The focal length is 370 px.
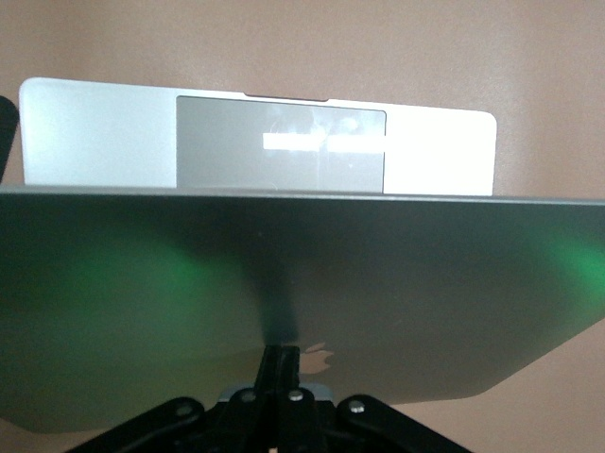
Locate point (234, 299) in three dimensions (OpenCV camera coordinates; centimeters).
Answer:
(-2.4, 2.4, 12.5)

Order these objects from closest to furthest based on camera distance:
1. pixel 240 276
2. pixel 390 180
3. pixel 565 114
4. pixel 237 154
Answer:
pixel 240 276, pixel 237 154, pixel 390 180, pixel 565 114

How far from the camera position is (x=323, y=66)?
24.1cm

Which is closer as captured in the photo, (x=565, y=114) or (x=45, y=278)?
(x=45, y=278)

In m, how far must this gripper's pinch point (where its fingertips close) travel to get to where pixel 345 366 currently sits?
0.037

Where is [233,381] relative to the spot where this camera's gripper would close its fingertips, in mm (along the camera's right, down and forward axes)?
(-26, 14, 19)

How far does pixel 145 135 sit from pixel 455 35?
22.0 centimetres

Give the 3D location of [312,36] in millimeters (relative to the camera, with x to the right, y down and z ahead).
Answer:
(5, -127, 238)

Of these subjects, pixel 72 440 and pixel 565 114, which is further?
pixel 565 114

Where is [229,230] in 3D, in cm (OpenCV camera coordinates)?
(-2.1, 0.0, 10.0)

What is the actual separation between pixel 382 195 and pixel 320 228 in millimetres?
19

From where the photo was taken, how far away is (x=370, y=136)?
244 millimetres

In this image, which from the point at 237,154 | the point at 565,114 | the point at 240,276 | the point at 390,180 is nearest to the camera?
the point at 240,276

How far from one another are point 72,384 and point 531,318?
0.211m

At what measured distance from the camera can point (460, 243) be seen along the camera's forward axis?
0.375ft

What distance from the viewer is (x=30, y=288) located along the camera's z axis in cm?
10.9

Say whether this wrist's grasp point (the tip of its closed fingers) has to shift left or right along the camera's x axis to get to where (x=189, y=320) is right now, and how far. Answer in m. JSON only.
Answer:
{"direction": "left", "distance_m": 0.032}

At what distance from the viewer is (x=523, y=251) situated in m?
0.121

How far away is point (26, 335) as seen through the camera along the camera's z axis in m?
0.129

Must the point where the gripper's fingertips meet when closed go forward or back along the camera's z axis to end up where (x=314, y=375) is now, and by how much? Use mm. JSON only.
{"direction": "forward", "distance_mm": 25}

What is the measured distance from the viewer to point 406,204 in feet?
0.325

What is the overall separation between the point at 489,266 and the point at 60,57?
0.252m

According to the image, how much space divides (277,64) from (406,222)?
0.174m

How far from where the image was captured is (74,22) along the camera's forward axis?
0.696 feet

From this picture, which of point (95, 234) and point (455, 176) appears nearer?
point (95, 234)

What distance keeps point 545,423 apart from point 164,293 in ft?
1.096

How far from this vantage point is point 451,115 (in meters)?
0.253
